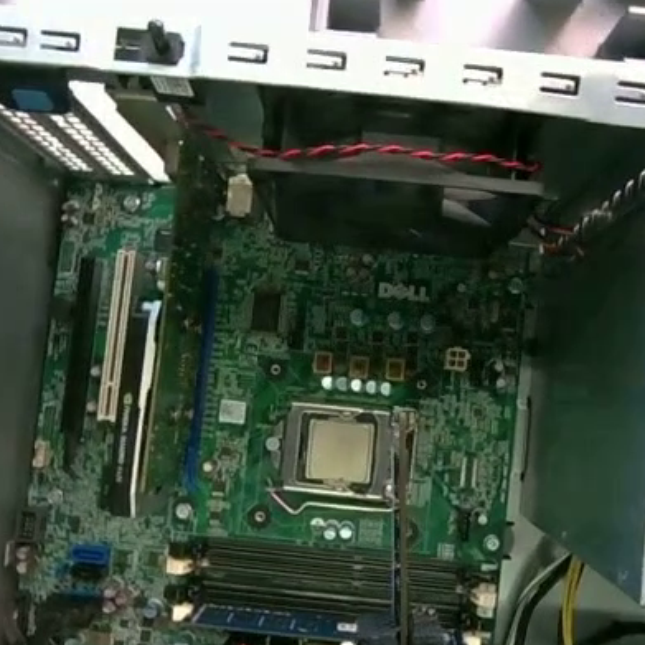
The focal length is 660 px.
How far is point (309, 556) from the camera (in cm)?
32.8
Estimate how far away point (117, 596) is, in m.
0.318
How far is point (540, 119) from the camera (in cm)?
18.8
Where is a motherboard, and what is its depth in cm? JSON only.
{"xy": [240, 375], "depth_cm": 33.5}
